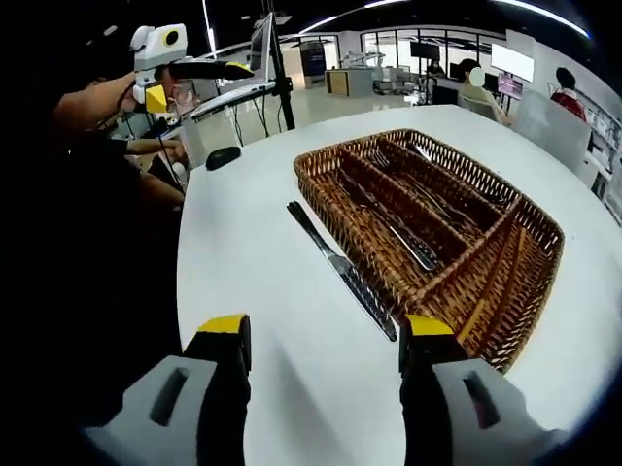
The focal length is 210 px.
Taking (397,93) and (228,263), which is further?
(397,93)

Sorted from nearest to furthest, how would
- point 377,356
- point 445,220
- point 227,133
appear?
point 377,356, point 445,220, point 227,133

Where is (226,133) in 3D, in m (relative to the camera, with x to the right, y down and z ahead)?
(-1.749, -1.729, 3.186)

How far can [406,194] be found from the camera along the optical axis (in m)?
0.217

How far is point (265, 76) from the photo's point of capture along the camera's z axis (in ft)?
1.511

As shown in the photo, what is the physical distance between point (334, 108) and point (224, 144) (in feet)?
7.304

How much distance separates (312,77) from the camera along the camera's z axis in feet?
16.669

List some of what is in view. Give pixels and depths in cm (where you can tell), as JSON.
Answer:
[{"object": "tray", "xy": [511, 335]}, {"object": "knife", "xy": [341, 268], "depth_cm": 21.6}]

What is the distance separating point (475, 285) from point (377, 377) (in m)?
0.134

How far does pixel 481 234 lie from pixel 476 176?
0.367 feet

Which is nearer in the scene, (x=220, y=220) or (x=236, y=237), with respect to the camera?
(x=236, y=237)

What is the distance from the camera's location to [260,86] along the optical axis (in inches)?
18.35

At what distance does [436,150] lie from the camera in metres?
0.314

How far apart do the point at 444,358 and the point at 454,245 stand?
14.3 cm

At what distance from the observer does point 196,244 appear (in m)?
0.270

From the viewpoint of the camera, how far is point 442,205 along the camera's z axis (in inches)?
9.90

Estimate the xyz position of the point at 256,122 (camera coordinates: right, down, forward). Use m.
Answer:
(-1.357, -2.150, 3.656)

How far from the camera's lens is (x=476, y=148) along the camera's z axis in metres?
0.398
